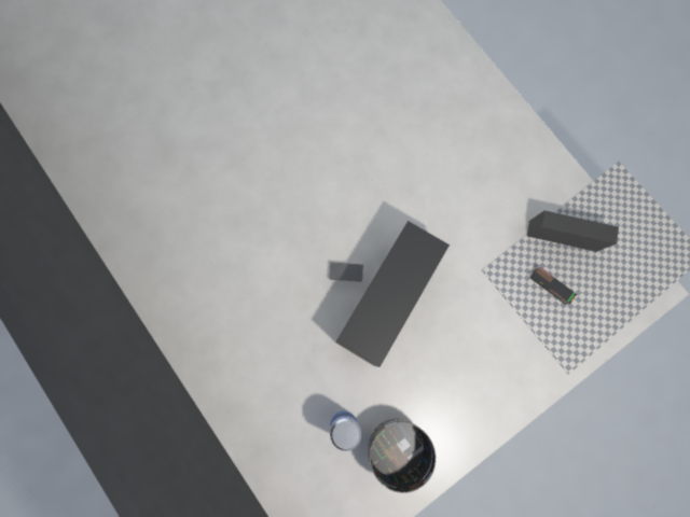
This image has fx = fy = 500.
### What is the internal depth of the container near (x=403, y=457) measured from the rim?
Approximately 3.7 in

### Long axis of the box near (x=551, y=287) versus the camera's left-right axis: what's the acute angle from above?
Approximately 39°

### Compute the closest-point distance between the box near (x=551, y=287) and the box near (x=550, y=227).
Approximately 2.5 in

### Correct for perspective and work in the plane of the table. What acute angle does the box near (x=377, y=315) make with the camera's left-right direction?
Approximately 59°

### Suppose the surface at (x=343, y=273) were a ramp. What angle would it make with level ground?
Approximately 1°

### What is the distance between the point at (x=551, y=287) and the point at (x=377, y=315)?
Approximately 14.9 in

